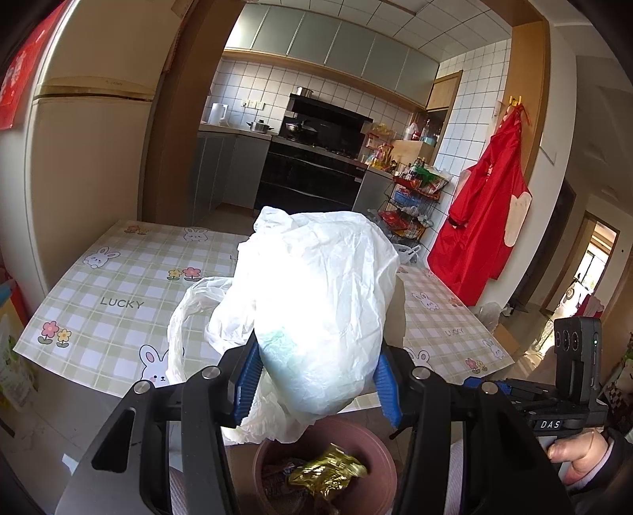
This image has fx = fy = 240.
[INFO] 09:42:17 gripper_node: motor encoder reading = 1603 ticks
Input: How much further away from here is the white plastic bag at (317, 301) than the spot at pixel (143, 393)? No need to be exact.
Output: The gap is 39 mm.
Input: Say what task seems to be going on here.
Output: throwing a plastic bag into a bin
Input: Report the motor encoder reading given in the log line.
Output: 1603 ticks
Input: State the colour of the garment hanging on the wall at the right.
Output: The hanging garment is red.
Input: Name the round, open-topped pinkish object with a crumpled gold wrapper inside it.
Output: a trash bin
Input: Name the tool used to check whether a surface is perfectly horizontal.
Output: a spirit level
